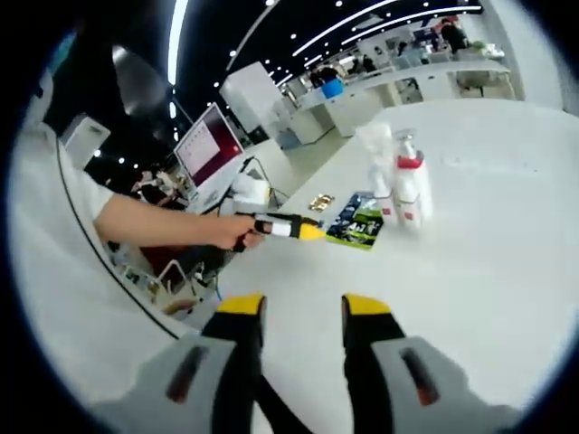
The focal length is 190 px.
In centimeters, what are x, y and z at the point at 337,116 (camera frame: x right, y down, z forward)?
(64.9, -170.0, 300.0)

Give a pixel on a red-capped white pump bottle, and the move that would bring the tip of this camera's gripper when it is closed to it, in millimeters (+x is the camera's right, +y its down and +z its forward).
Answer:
[409, 188], offset (153, -92, 126)

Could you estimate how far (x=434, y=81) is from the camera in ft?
4.318

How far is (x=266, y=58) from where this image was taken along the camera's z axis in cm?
406.1

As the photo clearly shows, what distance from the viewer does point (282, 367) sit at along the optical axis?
24.7 cm

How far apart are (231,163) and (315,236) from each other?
19.42 inches

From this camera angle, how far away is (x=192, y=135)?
2.188 feet

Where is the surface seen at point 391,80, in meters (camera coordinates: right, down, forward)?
(1.214, -1.786, 1.877)

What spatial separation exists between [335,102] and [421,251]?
318.8 cm

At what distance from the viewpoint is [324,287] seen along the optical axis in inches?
13.56

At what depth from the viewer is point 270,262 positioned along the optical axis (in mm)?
487

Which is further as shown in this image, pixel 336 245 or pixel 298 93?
pixel 298 93

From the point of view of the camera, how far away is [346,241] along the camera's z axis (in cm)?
39.3

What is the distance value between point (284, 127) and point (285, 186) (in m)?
2.687

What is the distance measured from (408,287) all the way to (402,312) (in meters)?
0.044

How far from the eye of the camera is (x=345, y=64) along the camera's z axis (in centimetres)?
422.2

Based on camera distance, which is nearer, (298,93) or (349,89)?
(349,89)

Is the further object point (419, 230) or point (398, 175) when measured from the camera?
point (419, 230)
